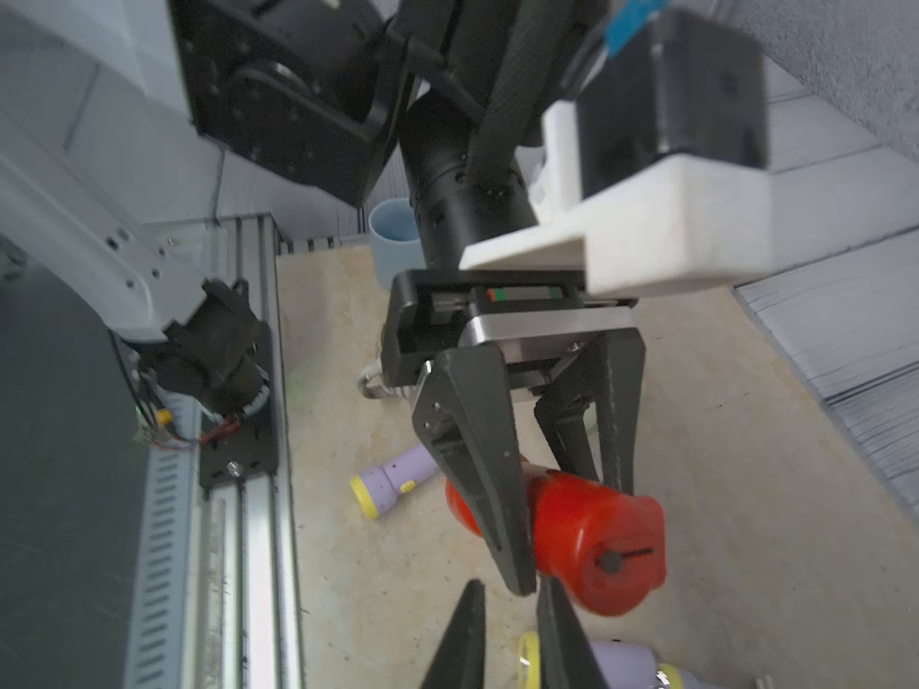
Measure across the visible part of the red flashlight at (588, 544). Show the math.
Physical span ≈ 4.3 cm
Endpoints: (532, 528), (665, 567)
Apparent span = sqrt((665 - 532)^2 + (567 - 528)^2) = 139 px
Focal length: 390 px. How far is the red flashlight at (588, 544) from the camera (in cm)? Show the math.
Depth = focal length * physical span / apparent span = 390 * 4.3 / 139 = 12.1 cm
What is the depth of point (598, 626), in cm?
37.5
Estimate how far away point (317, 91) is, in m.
0.15
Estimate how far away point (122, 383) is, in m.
0.44
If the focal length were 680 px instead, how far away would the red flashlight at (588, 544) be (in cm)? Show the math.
Depth = focal length * physical span / apparent span = 680 * 4.3 / 139 = 21.0 cm
